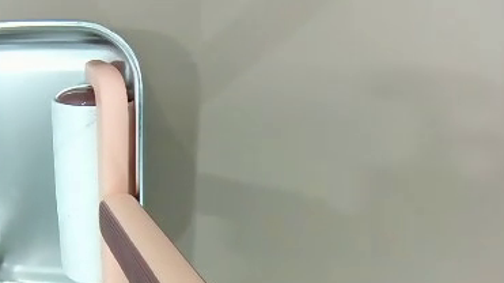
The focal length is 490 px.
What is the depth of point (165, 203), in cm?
30.0
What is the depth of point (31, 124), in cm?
28.0
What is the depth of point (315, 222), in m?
0.307
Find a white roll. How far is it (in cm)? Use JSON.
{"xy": [75, 112], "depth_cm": 23.4}
